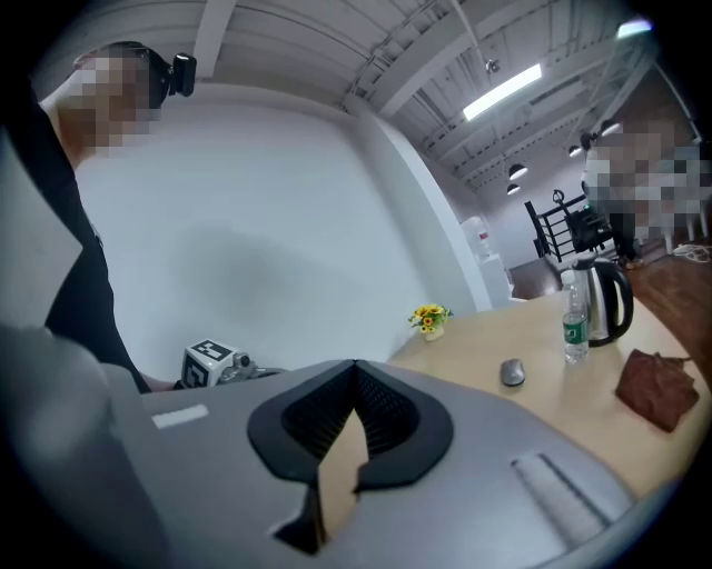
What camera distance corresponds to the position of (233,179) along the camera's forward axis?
576 mm

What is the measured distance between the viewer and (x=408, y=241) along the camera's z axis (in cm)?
117.7

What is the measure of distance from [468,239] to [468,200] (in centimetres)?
319.7

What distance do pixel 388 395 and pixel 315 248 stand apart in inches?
27.94

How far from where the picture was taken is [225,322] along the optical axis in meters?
0.45

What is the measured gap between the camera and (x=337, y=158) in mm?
1019

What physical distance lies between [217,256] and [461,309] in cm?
141.1

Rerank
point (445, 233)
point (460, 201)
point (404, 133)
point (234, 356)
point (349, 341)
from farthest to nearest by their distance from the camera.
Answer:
point (460, 201)
point (404, 133)
point (445, 233)
point (349, 341)
point (234, 356)

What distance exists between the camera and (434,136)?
213.8 cm

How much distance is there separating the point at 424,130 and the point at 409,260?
245.9cm

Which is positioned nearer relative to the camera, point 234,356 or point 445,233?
point 234,356

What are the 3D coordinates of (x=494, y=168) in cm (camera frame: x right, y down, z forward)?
(399.2, -327.4, 349.8)

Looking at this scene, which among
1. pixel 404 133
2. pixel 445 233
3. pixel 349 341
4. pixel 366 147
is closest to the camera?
pixel 349 341

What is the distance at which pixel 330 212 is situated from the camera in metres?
0.84

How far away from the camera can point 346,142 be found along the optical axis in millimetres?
1157

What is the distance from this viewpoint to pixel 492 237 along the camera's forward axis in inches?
163.46

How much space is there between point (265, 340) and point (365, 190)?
1.06 metres

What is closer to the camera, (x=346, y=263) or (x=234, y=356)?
(x=234, y=356)

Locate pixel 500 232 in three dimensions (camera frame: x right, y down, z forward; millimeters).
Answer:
(4150, -1402, 3901)

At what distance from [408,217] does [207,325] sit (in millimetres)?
1303

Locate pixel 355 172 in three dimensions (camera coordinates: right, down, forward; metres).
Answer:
(-0.008, -0.772, 1.076)

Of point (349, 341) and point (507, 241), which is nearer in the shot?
point (349, 341)

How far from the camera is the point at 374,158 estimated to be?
1214 mm
